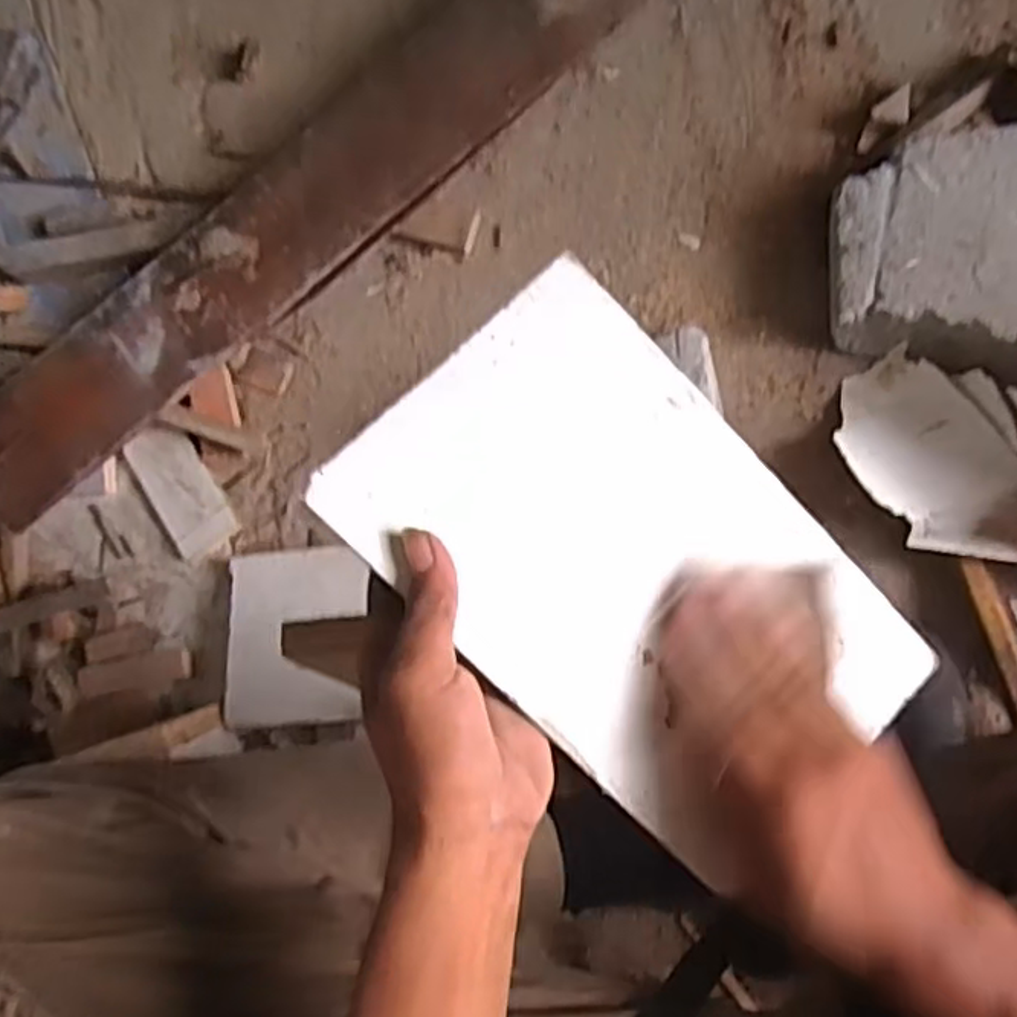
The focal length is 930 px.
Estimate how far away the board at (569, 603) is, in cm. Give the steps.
Endpoints: (471, 335), (877, 737)
Physical size ~ 24.2 cm
Size in the image = sqrt((877 - 471)**2 + (737 - 335)**2) = 571 px
Distance = focal length * physical size / size in the image = 930 * 24.2 / 571 = 39.4 cm
